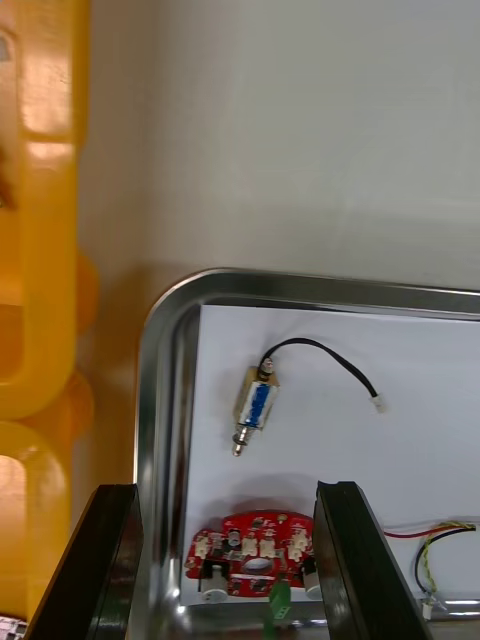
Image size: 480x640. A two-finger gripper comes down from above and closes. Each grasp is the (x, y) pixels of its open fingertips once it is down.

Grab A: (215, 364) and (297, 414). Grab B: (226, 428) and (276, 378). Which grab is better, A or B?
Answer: A

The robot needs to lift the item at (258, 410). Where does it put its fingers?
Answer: [[218, 391], [286, 408]]

